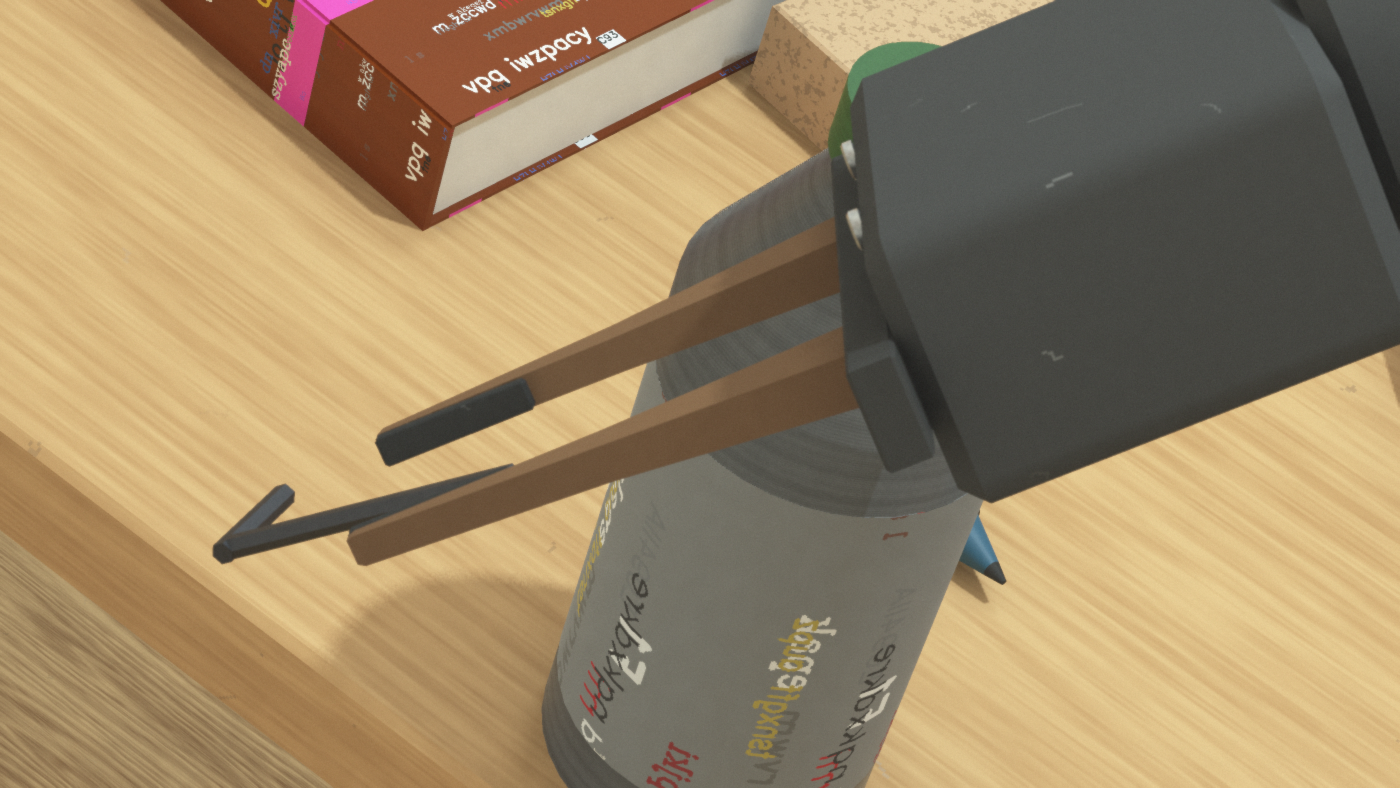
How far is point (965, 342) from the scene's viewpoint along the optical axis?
0.456 m

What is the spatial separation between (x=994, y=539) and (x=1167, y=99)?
383 millimetres

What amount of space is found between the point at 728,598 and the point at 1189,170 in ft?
0.890

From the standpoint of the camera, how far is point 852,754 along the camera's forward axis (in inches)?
29.43

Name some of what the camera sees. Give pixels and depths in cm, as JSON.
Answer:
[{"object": "hex key", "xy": [316, 525], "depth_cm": 50.5}]

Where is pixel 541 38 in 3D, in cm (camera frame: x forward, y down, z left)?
(87.0, -7.7, 3.4)

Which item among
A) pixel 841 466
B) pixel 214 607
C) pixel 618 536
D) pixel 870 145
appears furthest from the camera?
pixel 214 607

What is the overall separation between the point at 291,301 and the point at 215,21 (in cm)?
8.0

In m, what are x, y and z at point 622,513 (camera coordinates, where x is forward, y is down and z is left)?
(0.724, 0.021, 0.014)

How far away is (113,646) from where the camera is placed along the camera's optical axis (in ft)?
6.235

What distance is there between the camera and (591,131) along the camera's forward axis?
89.6 cm

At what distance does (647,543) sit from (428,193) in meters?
0.163

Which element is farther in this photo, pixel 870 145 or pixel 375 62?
pixel 375 62

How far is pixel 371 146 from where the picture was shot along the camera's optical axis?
864 millimetres

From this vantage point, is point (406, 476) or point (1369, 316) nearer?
point (1369, 316)

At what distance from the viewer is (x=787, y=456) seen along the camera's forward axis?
26.93 inches

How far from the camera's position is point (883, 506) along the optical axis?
0.691 metres

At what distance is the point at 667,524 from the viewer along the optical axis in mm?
710
